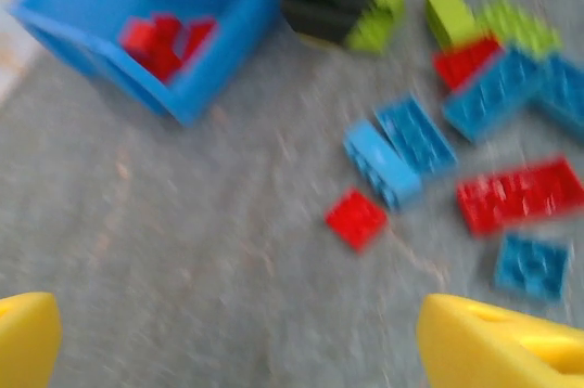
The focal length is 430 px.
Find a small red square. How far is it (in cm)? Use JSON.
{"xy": [356, 218], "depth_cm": 29.7}
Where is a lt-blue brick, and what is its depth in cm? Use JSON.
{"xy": [392, 178], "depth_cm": 28.8}
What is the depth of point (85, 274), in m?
0.387
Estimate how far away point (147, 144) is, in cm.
43.7
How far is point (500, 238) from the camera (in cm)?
27.3
